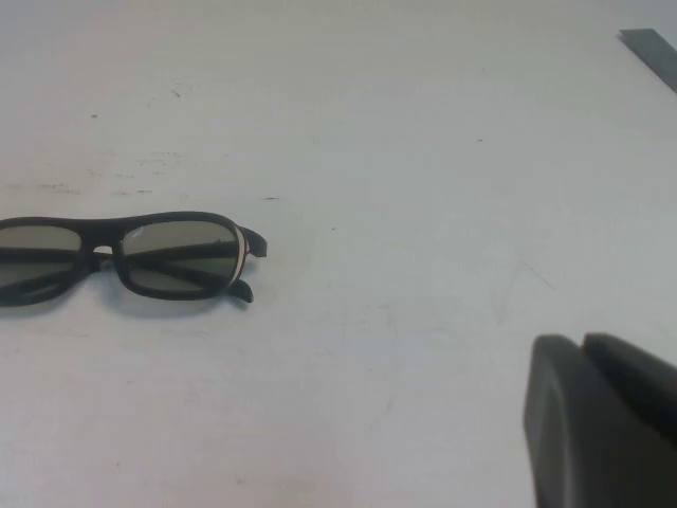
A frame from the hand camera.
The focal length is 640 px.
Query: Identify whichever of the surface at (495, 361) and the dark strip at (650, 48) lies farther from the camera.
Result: The dark strip at (650, 48), I'd say.
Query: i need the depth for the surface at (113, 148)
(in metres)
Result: 0.407 metres from the camera.
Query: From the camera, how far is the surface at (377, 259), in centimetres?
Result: 34.2 centimetres or so.
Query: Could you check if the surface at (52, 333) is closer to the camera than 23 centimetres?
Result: No
